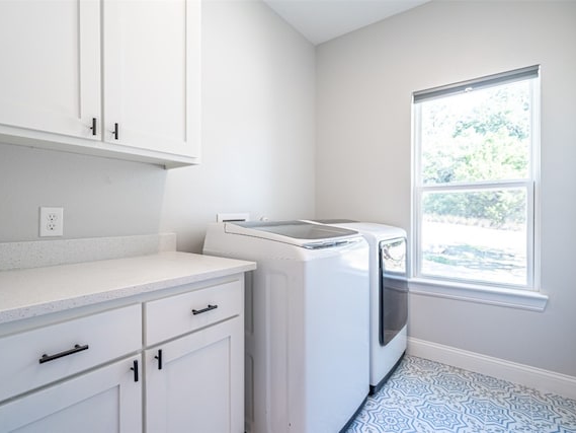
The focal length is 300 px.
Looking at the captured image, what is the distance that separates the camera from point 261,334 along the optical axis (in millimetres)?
1372

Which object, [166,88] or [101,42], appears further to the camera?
[166,88]

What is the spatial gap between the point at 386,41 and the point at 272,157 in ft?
4.41

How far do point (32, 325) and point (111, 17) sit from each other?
1082 millimetres

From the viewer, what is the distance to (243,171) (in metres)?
2.14

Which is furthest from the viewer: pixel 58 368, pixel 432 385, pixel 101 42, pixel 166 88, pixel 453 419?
pixel 432 385

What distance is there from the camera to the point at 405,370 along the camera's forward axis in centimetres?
214

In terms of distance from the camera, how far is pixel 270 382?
135cm

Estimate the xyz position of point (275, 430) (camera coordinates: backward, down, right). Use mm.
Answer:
(-1330, 944, -54)

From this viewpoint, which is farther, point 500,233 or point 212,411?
point 500,233

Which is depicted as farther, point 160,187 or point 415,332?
point 415,332

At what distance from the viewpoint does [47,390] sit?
75 centimetres

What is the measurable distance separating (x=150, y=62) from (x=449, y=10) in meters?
2.16

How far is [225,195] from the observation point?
1996 millimetres

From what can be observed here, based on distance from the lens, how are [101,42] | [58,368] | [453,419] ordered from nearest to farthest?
[58,368], [101,42], [453,419]

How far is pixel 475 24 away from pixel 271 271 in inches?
87.3

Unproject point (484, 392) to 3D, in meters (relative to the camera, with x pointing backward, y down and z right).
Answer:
(-1.87, 1.09, 1.22)

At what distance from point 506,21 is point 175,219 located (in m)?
2.46

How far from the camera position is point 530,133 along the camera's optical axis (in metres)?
1.95

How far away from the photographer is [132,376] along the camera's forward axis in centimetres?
91

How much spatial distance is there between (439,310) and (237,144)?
6.28ft

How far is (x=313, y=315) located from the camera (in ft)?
4.21

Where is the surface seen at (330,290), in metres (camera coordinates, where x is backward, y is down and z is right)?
(-1.39, 0.34, 0.20)
